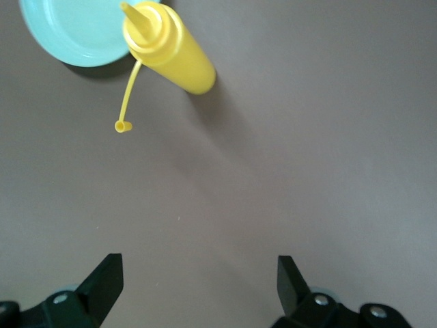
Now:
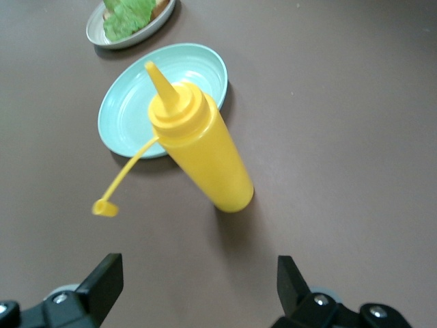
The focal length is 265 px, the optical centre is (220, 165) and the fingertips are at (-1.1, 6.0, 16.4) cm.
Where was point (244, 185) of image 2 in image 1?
[209, 71]
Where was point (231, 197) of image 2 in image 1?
[201, 83]
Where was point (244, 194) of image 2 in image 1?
[210, 78]
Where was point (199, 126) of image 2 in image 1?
[173, 42]
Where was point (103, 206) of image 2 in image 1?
[123, 126]
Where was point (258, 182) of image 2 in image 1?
[216, 61]
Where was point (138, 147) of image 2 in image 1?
[92, 52]
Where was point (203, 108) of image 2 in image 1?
[172, 26]
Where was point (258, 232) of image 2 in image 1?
[227, 104]
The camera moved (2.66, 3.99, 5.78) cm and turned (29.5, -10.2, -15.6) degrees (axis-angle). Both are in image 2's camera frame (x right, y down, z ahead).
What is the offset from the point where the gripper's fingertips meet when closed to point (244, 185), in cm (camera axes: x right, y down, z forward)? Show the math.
In image 1: (209, 71)
Lens distortion: small
Without the rotation = (209, 71) rotated by (-29.5, 10.2, 15.6) degrees = (263, 217)
Parallax in y = 217 - 185 = 32 px
Pixels from centre = 217 - 165 = 52 px
Depth = (focal length × move down - pixels from centre × move ahead) / parallax = (265 × 3.99 - 52 × 5.78) / 32 = (1057.35 - 300.56) / 32 = 756.79 / 32 = 23.6 cm
Right of the camera = (x - centre x) × depth / focal length = (244 - 220) × 23.6 / 265 = 2.1 cm
Down from the camera = (y - centre y) × depth / focal length = (185 - 165) × 23.6 / 265 = 1.8 cm
Offset = (right, down, depth) - fingertips = (2.1, 1.8, 23.6) - (-1.1, 6.0, 16.4) = (3.2, -4.2, 7.2) cm
Between the fingers? no
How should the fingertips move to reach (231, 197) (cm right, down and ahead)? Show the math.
In image 1: (201, 83)
Lens distortion: small
Without the rotation = (201, 83) rotated by (-29.5, 10.2, 15.6) degrees = (252, 226)
Parallax in y = 226 - 197 = 29 px
Pixels from centre = 226 - 165 = 61 px
Depth = (focal length × move down - pixels from centre × move ahead) / parallax = (265 × 3.99 - 61 × 5.78) / 29 = (1057.35 - 352.58) / 29 = 704.77 / 29 = 24.3 cm
Right of the camera = (x - centre x) × depth / focal length = (231 - 220) × 24.3 / 265 = 1.0 cm
Down from the camera = (y - centre y) × depth / focal length = (197 - 165) × 24.3 / 265 = 2.9 cm
Offset = (right, down, depth) - fingertips = (1.0, 2.9, 24.3) - (-1.1, 6.0, 16.4) = (2.1, -3.1, 7.9) cm
Between the fingers? no
